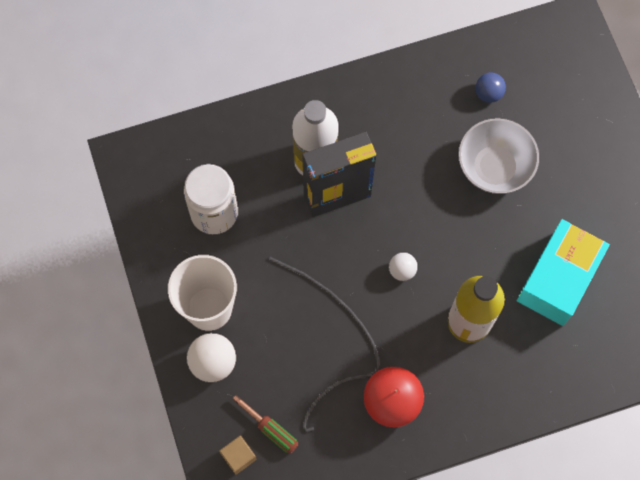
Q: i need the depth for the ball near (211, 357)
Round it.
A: 1.7 meters.
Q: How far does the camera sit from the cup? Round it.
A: 1.8 meters.
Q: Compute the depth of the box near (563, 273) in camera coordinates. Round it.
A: 1.7 meters.
